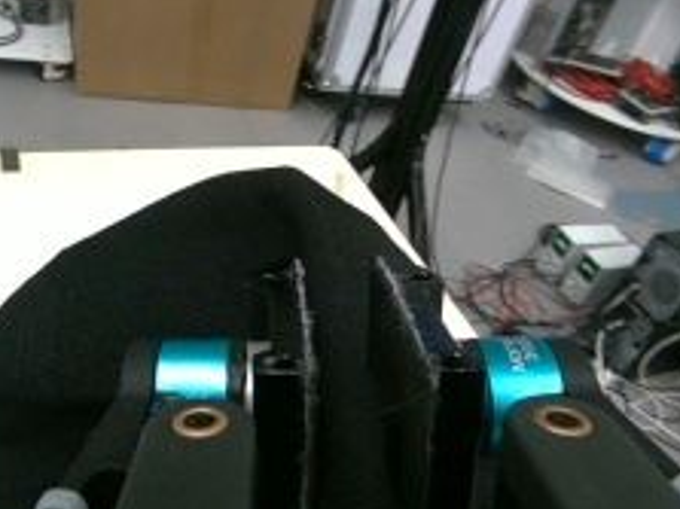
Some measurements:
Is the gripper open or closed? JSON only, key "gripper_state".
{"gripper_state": "open"}
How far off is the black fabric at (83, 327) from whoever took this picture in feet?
Approximately 0.4 ft.
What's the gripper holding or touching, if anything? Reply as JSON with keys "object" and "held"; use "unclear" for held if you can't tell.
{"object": "black fabric", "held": "unclear"}
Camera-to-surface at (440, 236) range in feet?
That's 6.8 ft.
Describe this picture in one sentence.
A gripper with two black fingers is over black cloth on a pale tabletop, with a cardboard box, a black stand and electronics with tangled cables on the grey floor behind.
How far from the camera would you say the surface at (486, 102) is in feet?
About 9.7 ft from the camera.
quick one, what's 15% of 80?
It's 12
